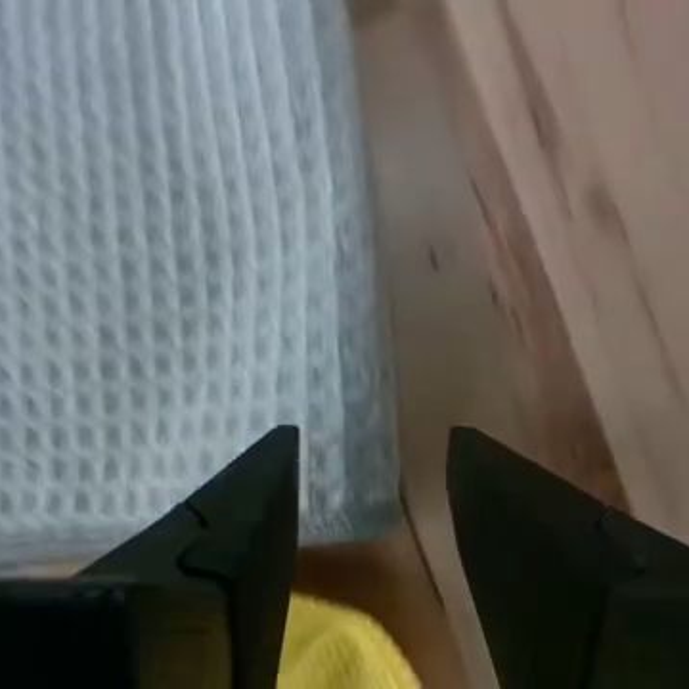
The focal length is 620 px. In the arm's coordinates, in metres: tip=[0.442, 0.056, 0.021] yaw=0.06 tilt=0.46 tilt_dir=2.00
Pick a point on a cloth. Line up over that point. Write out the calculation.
Cloth: pixel (44, 286)
Spot straight below the gripper: (391, 451)
Offset right in the image ≈ -0.075 m
Offset up in the image ≈ 0.036 m
Image right, in the arm's axes = (cos(yaw), sin(yaw)) = (cos(0.06), sin(0.06)) = (0.998, 0.060)
Image up, in the arm's axes = (-sin(yaw), cos(yaw)) = (-0.060, 0.998)
Move = offset right × image right + offset up × image up = -0.075 × (0.998, 0.060) + 0.036 × (-0.060, 0.998) = (-0.077, 0.031) m
New position = tip + move = (0.442, 0.056) + (-0.077, 0.031) = (0.365, 0.087) m
Distance to move = √((-0.077)² + 0.031²) = 0.083 m
Lined up before moving (within 0.02 m)? 0.083 ≥ 0.02, so no
